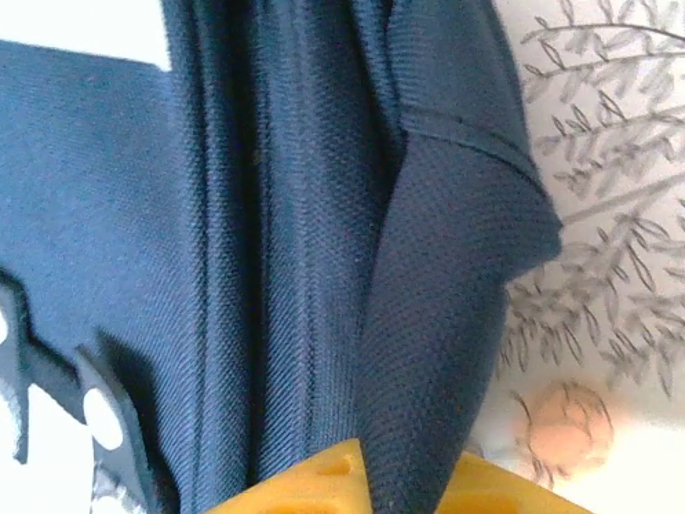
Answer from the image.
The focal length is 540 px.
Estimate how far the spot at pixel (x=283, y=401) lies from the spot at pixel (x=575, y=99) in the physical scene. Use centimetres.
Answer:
9 cm
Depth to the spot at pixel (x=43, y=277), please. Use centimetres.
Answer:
15 cm
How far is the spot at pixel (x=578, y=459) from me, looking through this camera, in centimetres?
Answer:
10 cm
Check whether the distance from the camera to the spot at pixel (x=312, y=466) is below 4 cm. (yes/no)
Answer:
no
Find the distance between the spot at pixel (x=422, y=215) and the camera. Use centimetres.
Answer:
8 cm
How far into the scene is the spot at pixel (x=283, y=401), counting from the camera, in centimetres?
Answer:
11 cm
